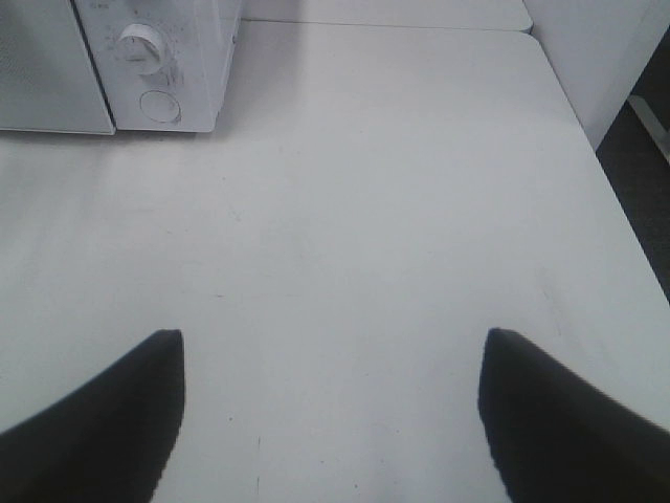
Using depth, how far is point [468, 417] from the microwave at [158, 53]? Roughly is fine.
37 centimetres.
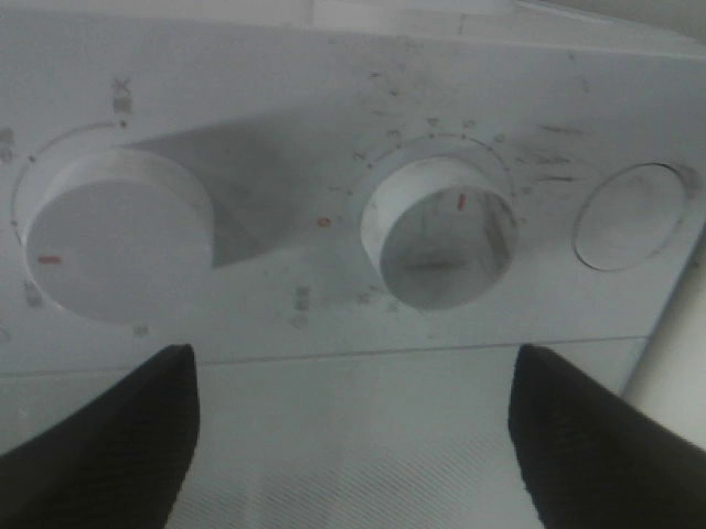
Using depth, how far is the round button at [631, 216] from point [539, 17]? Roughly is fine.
8 centimetres.
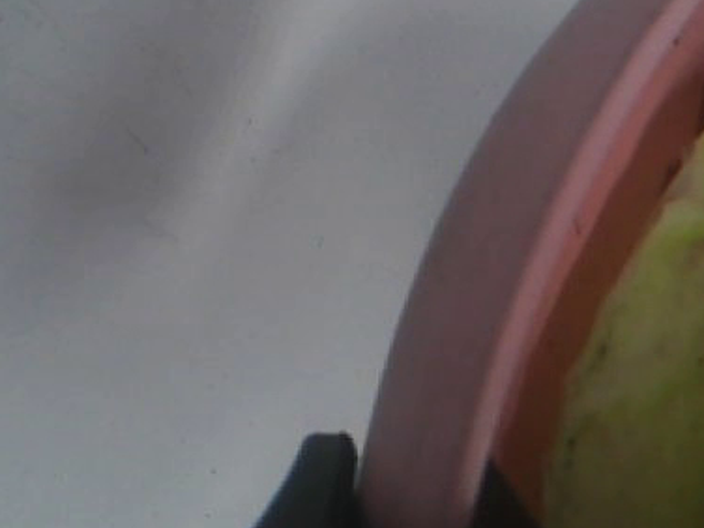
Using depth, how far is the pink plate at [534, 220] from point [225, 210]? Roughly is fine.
19 centimetres.
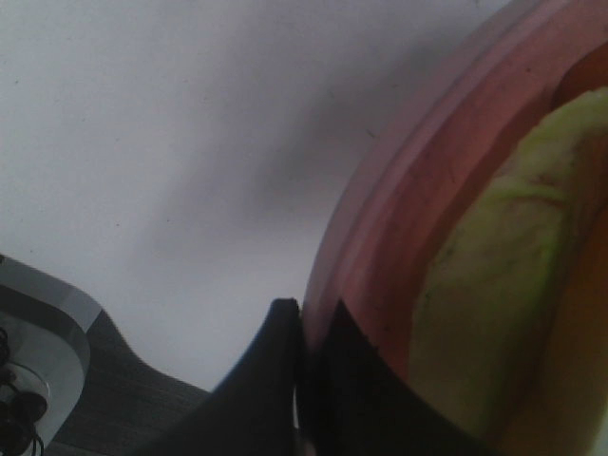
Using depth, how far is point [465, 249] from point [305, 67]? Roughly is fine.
12 centimetres.
